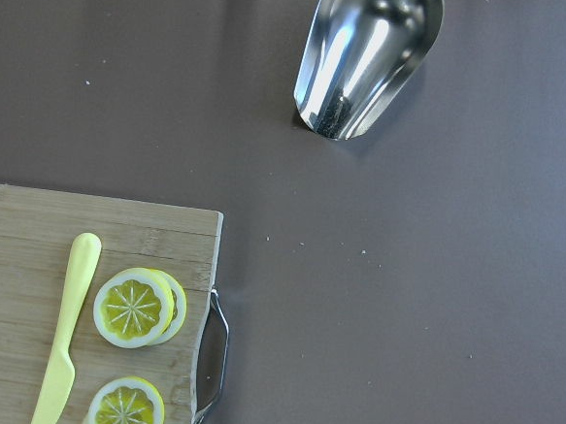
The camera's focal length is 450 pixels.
What depth would a depth sensor at the camera report for the metal scoop? A rough figure will do. Write numbers in words.
Answer: fourteen inches
Please estimate how far the point at (484, 341) lies from the point at (295, 330). A rough figure will do. Write numbers in words.
Answer: six inches
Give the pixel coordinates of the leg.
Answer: not in the image
